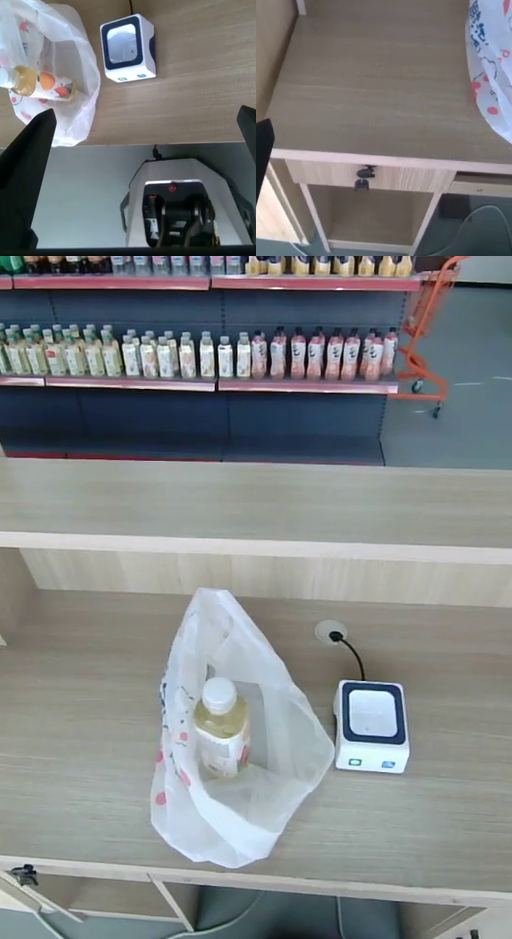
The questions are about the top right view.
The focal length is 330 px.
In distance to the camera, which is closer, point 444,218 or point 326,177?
point 326,177

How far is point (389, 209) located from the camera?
104.4cm

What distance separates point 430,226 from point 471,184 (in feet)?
1.964

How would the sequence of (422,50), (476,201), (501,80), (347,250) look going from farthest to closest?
(476,201)
(347,250)
(422,50)
(501,80)

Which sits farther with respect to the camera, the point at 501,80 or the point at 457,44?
the point at 457,44

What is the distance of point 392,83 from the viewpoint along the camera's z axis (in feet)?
1.883

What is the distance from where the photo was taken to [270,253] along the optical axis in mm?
1043

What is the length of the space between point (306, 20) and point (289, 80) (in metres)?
0.163

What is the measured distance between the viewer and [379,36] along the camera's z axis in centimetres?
64.7

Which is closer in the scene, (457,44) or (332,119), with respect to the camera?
(332,119)

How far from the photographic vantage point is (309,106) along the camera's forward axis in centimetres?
53.4

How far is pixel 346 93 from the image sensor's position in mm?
555

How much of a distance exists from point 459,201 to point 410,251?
0.962ft

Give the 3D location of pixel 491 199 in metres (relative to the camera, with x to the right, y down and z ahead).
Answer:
(0.381, 0.258, 1.217)

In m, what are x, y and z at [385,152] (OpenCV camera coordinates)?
(0.000, 0.036, 0.488)

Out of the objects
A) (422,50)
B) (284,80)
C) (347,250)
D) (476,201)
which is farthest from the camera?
(476,201)

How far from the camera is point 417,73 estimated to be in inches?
23.35

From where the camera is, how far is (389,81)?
57.7 centimetres

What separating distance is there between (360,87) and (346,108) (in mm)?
51

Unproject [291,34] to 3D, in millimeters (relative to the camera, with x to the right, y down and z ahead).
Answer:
(-183, -182, 658)

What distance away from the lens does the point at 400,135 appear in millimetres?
508

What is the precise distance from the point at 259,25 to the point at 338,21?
189 mm

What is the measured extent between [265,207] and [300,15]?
0.440m
